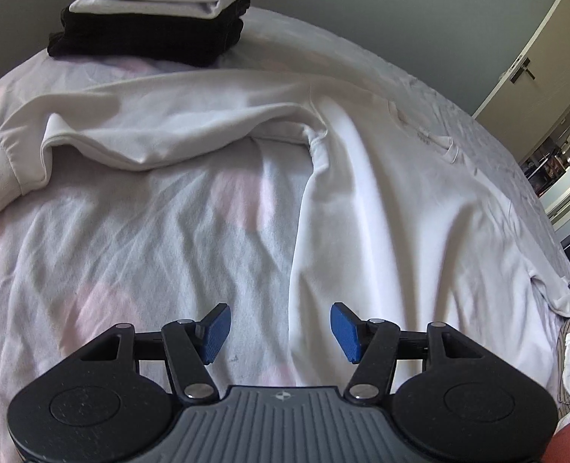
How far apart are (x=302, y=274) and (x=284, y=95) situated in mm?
266

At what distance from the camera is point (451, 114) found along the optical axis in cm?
81.4

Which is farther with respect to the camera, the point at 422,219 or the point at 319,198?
the point at 422,219

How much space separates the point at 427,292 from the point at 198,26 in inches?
18.05

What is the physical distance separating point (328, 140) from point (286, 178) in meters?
0.085

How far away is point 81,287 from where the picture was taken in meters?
0.160

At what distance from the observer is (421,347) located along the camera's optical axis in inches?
3.38

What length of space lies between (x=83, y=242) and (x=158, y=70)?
0.293m

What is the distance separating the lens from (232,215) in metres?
0.243

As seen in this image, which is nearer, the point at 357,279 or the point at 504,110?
the point at 357,279

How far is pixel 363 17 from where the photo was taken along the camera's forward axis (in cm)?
133.5

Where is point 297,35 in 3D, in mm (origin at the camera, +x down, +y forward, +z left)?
(-549, 645, -36)

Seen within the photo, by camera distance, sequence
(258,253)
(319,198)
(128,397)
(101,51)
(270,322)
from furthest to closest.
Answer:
(101,51)
(319,198)
(258,253)
(270,322)
(128,397)

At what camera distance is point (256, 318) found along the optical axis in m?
0.201

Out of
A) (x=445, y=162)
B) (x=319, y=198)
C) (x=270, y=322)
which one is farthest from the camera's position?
(x=445, y=162)

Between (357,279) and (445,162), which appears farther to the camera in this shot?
(445,162)

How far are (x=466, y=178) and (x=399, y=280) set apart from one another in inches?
15.97

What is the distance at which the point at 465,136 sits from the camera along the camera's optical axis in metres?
0.724

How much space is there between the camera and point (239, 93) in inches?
13.64

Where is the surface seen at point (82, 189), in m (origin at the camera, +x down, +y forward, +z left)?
(-0.038, 0.198, 0.177)

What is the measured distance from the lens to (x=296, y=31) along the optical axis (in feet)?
2.231

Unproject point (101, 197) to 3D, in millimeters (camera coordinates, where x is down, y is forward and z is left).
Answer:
(-31, 203, 157)

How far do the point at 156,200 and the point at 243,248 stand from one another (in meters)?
0.087
